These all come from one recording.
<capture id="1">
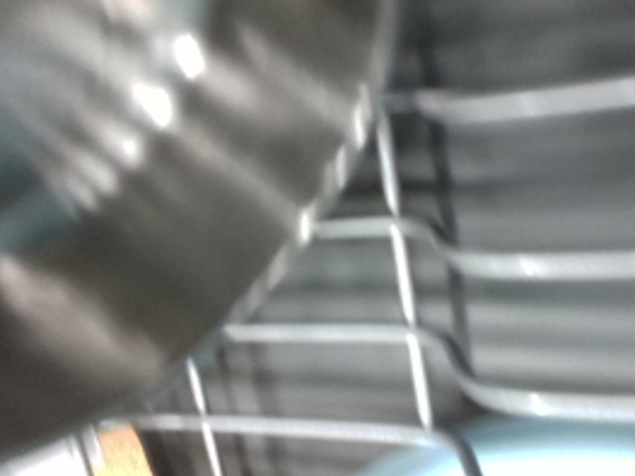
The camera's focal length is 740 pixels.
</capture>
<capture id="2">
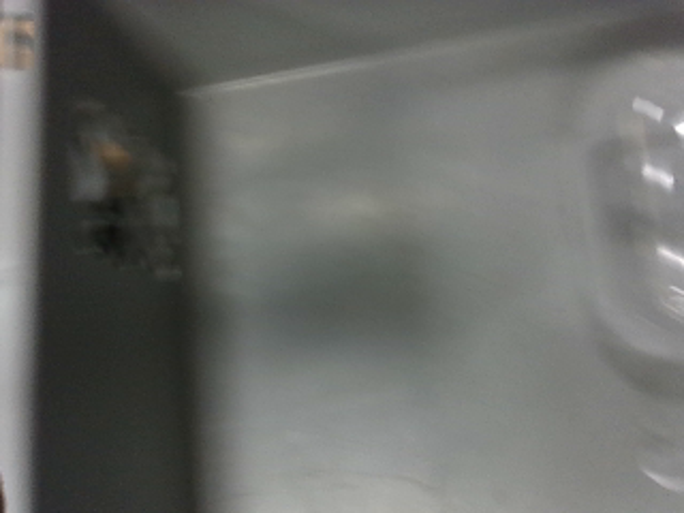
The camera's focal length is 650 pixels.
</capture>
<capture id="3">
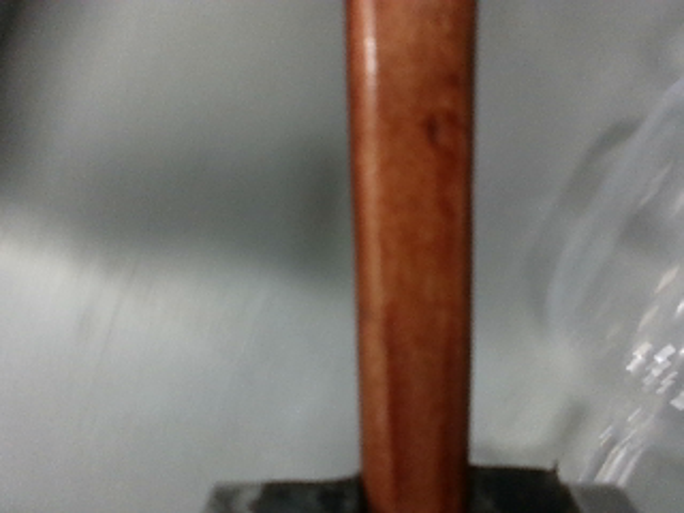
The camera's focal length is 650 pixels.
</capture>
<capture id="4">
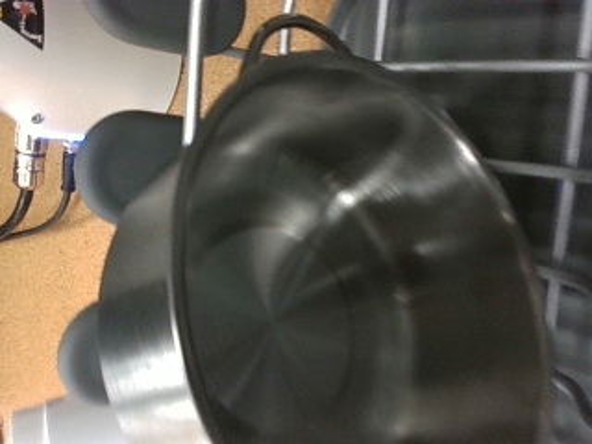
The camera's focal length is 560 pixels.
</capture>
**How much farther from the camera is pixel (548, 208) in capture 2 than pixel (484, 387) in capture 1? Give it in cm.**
14.7

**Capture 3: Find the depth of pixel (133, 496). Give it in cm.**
21.5

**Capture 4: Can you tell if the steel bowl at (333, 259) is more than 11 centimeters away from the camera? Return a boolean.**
True

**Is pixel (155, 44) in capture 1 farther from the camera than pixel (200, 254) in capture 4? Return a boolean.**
True

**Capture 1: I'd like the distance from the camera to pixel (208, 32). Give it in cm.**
19.4

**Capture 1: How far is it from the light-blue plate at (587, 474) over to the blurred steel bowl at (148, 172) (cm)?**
13.5

